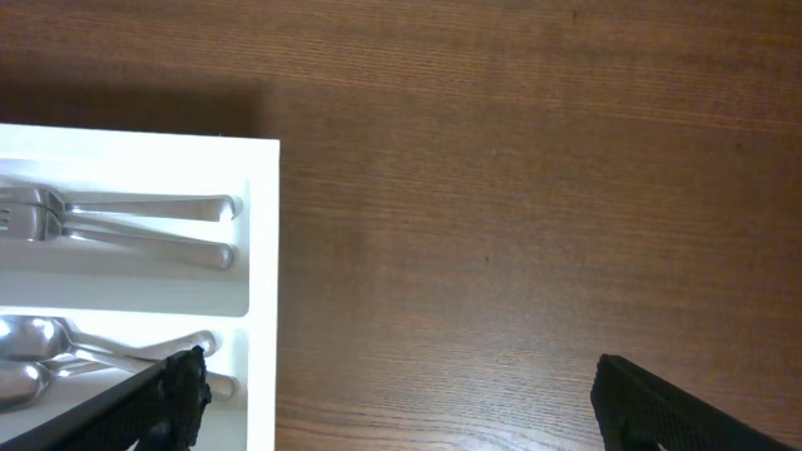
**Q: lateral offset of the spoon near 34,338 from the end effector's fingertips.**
left: 271 mm

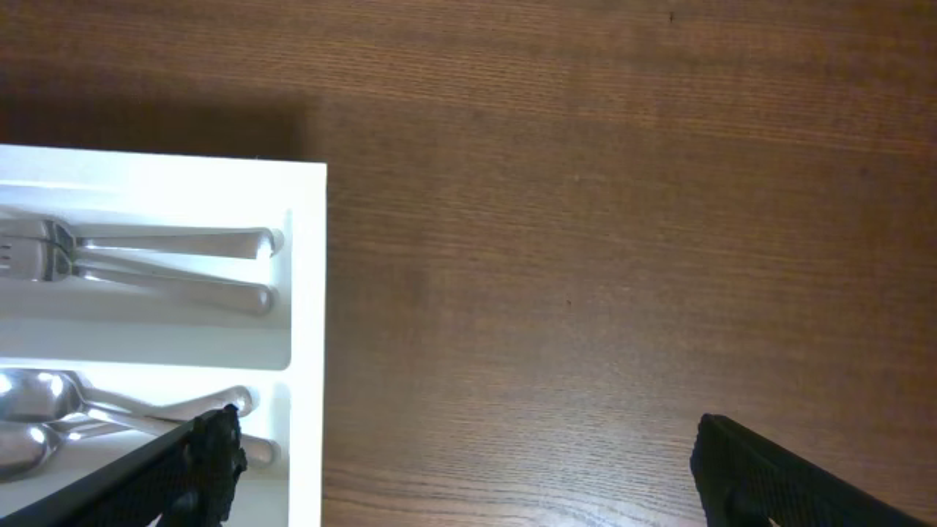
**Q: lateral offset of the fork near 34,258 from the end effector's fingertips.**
left: 272 mm

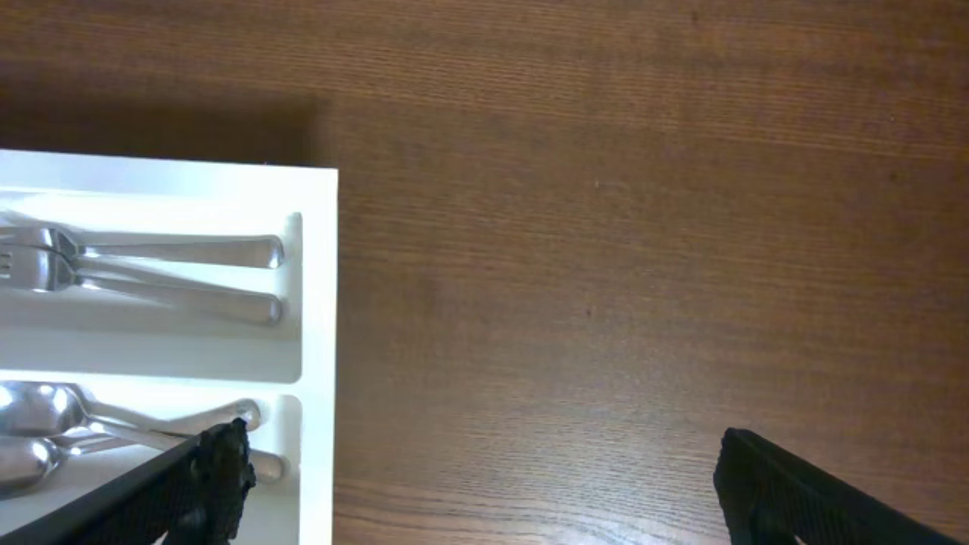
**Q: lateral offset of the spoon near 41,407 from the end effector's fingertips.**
left: 271 mm

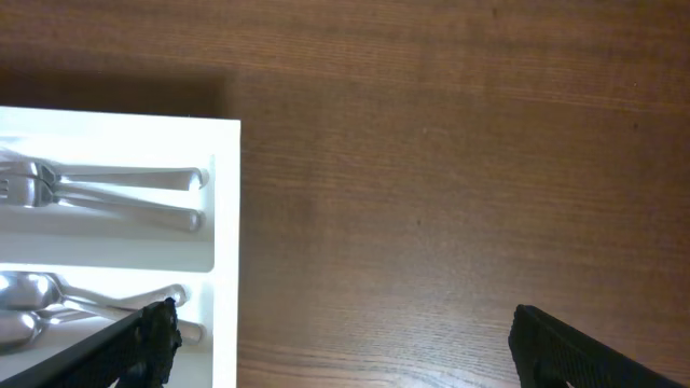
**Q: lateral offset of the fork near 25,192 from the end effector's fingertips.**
left: 272 mm

